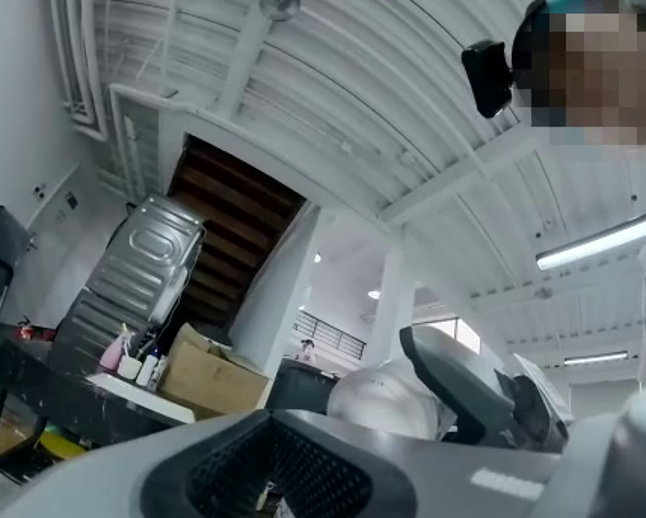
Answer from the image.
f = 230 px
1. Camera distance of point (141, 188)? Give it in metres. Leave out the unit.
2.32
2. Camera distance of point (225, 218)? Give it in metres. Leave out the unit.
2.32
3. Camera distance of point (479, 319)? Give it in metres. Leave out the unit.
3.14
